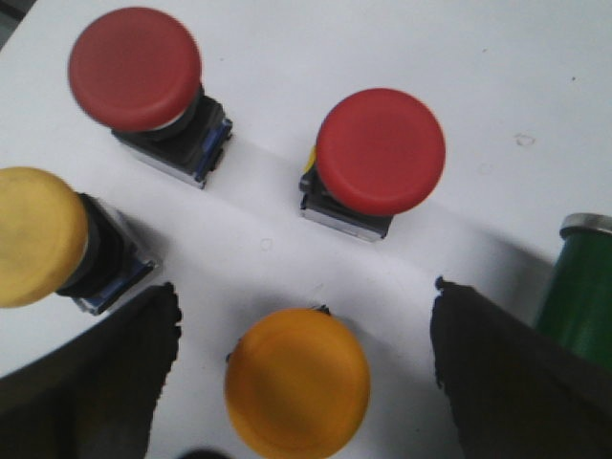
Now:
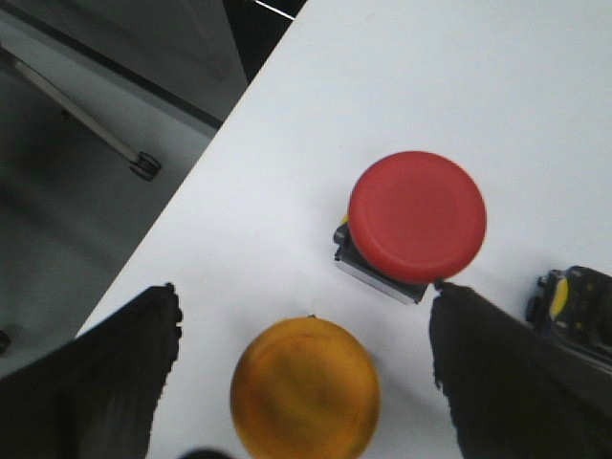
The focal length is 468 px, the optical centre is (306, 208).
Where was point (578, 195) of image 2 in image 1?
[365, 84]
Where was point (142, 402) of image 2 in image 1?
on the gripper
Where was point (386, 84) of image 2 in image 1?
out of view
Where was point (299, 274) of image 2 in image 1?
[97, 168]
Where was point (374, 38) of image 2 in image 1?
out of view
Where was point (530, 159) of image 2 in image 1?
[324, 52]
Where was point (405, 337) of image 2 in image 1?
[200, 219]
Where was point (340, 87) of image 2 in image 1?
out of view
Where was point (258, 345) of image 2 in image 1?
moved
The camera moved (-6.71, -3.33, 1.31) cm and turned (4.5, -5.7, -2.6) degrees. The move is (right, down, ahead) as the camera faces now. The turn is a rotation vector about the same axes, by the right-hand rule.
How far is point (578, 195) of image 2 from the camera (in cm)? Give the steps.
In image 1: (365, 84)
Lens distortion: small
With the camera's turn undone = (365, 84) rotated by (-4.5, 5.7, 2.6) degrees = (416, 125)
Parallax in x = 416 - 578 = -162 px
Pixels from centre = 416 - 306 = 110 px
Depth = (focal length · move right - pixels from centre · move ahead) / parallax = (468 · (-6.71) - 110 · 1.31) / (-162) = (-3140.28 - 144.1) / (-162) = -3284.38 / (-162) = 20.3 cm
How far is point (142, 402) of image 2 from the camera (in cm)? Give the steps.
In image 1: it moves with the camera, so can't triangulate
Depth ≈ 9.7 cm
